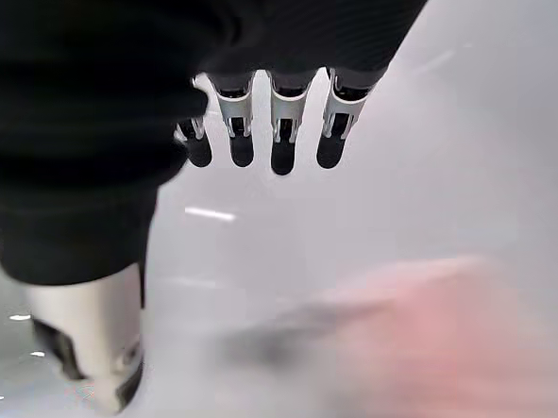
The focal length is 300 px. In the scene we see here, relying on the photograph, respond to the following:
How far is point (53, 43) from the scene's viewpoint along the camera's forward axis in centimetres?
4.7

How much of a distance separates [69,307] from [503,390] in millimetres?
585

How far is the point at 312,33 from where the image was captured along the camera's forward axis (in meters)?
0.075

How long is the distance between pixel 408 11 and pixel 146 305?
0.477 metres

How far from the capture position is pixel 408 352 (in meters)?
0.468

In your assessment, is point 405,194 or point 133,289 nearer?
point 133,289

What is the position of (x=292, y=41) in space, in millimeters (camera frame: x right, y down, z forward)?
(3, -41, 77)

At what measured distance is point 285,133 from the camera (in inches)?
8.15

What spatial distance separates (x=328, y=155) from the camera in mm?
184

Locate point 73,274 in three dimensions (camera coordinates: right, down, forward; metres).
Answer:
(-0.079, 0.025, 0.110)

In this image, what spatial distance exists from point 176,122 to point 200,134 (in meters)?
0.163

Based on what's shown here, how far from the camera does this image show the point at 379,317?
0.493m

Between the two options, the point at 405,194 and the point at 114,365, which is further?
the point at 405,194

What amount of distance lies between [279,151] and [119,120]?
0.534ft

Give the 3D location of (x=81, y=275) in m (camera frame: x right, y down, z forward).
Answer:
(-0.078, 0.026, 0.113)

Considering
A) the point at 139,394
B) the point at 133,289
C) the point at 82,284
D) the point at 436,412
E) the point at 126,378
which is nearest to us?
the point at 82,284

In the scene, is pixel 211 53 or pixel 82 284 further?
pixel 82 284

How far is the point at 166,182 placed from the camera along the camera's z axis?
0.079m

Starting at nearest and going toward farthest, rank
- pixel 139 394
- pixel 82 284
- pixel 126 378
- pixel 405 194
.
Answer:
pixel 82 284 < pixel 126 378 < pixel 139 394 < pixel 405 194

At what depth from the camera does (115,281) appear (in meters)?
0.125

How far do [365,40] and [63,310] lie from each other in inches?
5.76

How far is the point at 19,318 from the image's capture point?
0.371 metres
